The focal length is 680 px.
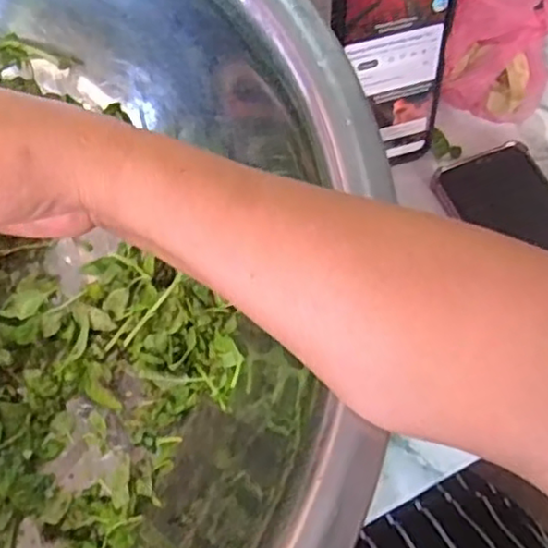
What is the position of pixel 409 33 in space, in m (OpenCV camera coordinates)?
(0.088, -0.156, 0.433)

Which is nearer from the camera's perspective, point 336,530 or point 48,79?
point 336,530

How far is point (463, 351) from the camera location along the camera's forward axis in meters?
0.24

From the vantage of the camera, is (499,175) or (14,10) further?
(499,175)

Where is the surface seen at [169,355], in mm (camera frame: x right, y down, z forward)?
(-67, 51, 435)

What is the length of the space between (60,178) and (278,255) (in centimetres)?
8.5

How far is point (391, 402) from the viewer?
258mm

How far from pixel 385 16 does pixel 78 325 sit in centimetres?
28.2

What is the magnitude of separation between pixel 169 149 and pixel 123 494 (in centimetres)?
23.5

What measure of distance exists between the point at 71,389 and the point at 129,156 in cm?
23.7

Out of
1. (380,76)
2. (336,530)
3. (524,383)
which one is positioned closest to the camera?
(524,383)

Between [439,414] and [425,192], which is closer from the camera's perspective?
[439,414]

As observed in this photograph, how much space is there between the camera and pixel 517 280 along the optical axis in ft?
0.80

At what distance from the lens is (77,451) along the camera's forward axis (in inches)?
16.73

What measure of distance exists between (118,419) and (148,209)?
8.71 inches

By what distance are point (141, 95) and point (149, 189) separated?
0.852 feet

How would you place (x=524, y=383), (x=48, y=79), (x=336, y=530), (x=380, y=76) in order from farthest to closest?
(x=48, y=79), (x=380, y=76), (x=336, y=530), (x=524, y=383)

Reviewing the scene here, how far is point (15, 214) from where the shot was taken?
245 millimetres

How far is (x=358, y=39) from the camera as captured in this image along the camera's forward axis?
42.1 cm

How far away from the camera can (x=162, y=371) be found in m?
0.43

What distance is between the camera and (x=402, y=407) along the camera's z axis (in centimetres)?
25.8

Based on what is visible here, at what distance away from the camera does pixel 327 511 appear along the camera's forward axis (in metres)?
0.27

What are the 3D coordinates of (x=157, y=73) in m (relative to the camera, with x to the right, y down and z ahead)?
(-0.082, -0.141, 0.466)
